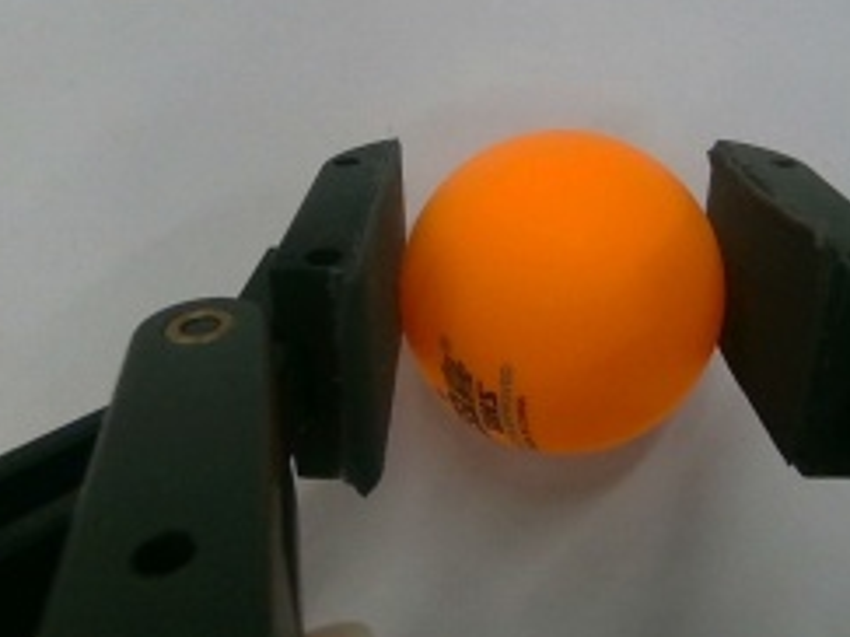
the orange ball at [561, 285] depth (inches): 3.3
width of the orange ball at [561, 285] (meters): 0.039
